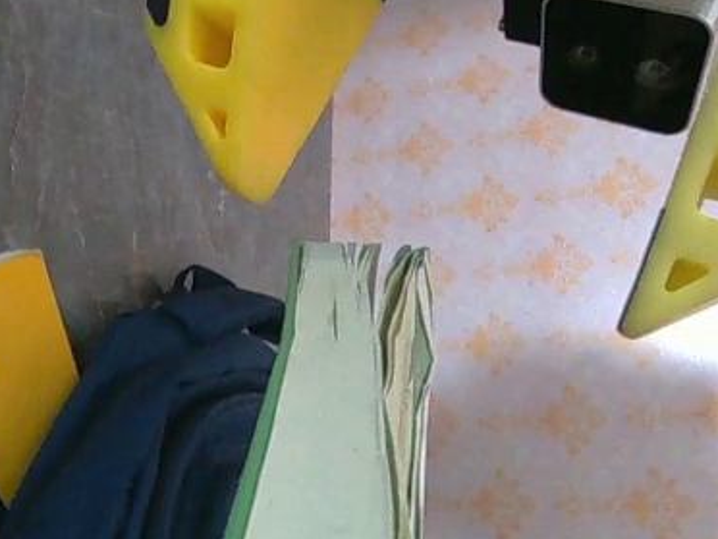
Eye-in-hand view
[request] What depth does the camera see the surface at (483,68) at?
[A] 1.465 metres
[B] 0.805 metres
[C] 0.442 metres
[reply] [B] 0.805 metres
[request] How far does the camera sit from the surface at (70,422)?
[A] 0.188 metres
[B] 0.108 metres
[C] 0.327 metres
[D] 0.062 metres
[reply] [C] 0.327 metres
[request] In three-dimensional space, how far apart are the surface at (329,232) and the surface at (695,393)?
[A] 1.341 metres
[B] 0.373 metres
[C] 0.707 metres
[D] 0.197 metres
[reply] [B] 0.373 metres
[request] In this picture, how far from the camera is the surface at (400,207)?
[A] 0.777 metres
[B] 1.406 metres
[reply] [A] 0.777 metres
